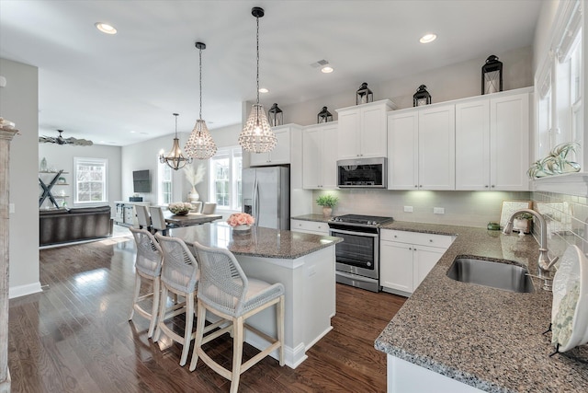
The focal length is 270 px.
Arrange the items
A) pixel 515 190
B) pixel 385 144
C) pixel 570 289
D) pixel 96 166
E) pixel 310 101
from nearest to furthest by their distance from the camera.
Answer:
pixel 570 289
pixel 515 190
pixel 385 144
pixel 310 101
pixel 96 166

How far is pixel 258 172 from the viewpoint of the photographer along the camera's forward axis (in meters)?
4.66

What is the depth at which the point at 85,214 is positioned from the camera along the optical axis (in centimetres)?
669

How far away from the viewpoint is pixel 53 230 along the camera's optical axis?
20.4ft

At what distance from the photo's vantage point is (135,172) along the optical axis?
31.0 feet

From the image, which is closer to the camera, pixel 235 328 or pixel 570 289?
pixel 570 289

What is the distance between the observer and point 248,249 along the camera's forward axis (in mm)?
2145

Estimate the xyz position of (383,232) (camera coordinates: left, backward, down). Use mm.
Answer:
(-1157, -3508, 463)

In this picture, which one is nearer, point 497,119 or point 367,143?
point 497,119

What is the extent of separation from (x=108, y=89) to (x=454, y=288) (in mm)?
5425

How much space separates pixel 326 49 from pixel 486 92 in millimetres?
1917

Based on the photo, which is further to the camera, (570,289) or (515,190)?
(515,190)

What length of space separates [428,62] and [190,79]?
10.8ft

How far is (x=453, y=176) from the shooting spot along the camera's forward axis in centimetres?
328

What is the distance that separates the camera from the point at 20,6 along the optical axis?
2.38 metres

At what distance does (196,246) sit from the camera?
1.93m

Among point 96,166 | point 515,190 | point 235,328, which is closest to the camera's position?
point 235,328

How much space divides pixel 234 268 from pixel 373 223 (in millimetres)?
2289

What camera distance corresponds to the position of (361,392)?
6.13 ft

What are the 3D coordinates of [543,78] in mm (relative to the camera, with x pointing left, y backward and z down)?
(-2030, -2211, -957)

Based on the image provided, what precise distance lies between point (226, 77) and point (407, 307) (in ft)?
12.6

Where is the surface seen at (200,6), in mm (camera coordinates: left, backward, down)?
(822, -2395, -1668)

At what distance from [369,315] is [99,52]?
4.35m
